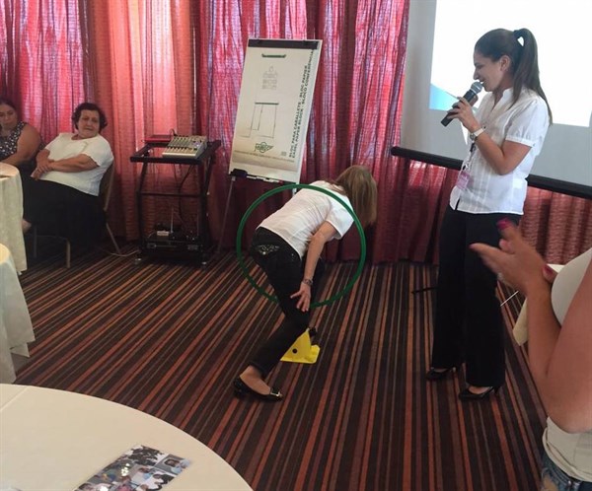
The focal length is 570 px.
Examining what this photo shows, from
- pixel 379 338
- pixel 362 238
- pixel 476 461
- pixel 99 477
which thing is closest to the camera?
pixel 99 477

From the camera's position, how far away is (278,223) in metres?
2.42

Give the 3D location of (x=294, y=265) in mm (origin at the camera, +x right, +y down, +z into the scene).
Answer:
(-6, 84, 2387)

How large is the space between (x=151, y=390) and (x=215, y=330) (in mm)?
670

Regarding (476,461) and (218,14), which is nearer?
(476,461)

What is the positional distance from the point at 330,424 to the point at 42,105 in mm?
3458

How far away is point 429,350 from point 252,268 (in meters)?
1.61

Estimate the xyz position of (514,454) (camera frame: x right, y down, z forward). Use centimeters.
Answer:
(84, 80, 219)

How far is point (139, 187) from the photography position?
13.6ft

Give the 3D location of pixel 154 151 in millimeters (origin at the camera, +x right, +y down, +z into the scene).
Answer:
(-1069, -711, 4320)

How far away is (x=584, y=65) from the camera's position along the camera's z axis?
102 inches

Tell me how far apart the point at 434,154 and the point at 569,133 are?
3.15 feet

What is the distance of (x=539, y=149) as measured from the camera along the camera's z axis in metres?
2.22

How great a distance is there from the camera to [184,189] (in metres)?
4.45

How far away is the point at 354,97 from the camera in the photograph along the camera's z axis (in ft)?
12.9

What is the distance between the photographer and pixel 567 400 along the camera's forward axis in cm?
80

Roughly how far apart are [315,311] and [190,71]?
2014 millimetres

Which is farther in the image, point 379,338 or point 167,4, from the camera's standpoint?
point 167,4

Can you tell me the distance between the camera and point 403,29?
3.68 metres

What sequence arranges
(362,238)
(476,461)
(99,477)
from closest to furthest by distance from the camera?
(99,477) < (476,461) < (362,238)

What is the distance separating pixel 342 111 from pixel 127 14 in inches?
67.5

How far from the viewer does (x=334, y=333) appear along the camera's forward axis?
316 centimetres

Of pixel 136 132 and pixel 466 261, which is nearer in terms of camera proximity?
pixel 466 261
